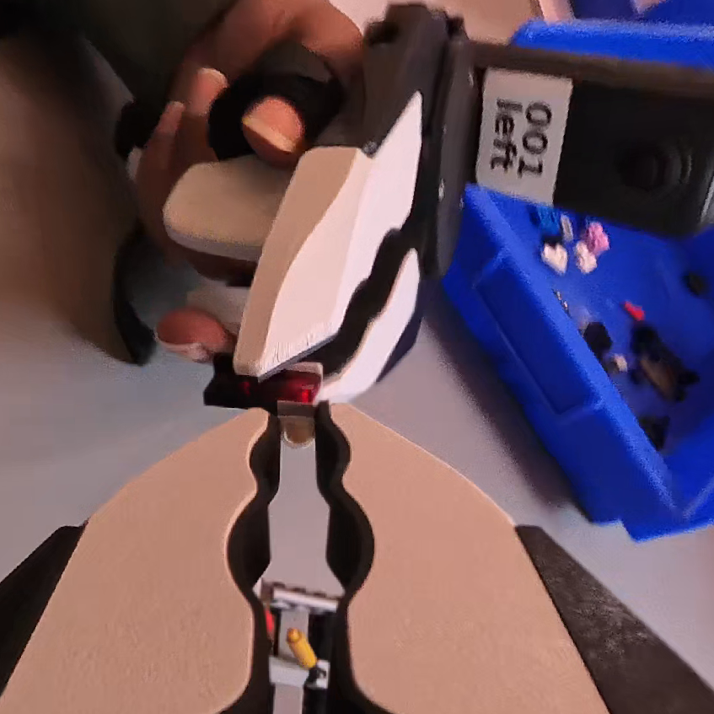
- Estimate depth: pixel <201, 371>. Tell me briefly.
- I'd estimate 251 mm.
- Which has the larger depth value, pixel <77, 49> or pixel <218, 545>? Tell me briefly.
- Pixel <77, 49> sits farther back.
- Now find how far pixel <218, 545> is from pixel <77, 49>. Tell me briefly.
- About 284 mm apart.
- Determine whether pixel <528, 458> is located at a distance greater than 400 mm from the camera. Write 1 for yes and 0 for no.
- 0
